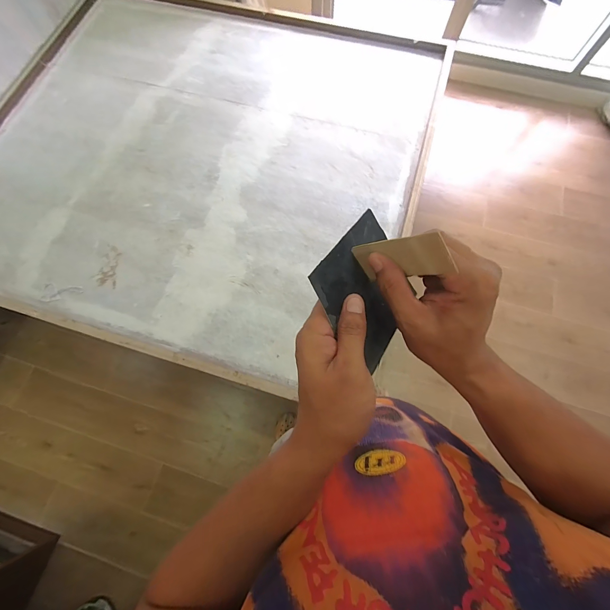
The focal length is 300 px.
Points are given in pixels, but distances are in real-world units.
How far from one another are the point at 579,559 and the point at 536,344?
156.1 centimetres

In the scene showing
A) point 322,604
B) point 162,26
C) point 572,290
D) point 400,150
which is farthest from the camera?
point 162,26

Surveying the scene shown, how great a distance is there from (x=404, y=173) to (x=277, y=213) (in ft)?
1.987

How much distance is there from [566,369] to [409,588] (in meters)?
1.659

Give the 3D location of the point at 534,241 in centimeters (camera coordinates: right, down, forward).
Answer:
(121.1, -33.7, 156.3)

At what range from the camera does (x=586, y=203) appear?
171.3cm

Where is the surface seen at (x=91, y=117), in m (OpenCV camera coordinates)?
(-1.012, -0.889, 1.406)

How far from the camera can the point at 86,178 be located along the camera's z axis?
1.316 metres

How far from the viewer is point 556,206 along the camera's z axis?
1719 millimetres

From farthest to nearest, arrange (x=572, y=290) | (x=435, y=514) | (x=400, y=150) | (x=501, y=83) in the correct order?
(x=501, y=83)
(x=572, y=290)
(x=400, y=150)
(x=435, y=514)

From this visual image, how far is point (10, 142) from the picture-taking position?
4.503 feet

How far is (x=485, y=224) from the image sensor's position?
1.659 metres

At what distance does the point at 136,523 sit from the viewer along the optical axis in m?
1.373

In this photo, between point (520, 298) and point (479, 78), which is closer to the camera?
point (520, 298)

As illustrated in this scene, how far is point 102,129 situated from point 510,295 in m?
2.151

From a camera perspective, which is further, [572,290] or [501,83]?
[501,83]

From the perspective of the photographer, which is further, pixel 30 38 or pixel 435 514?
pixel 30 38

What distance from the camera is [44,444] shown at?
4.646 ft

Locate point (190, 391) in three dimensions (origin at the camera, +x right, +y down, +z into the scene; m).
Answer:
(-0.549, 0.415, 1.419)

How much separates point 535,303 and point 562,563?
166.3cm

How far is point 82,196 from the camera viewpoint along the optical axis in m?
1.319

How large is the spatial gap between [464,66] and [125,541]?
3300 mm

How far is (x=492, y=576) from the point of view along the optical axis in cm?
19.5
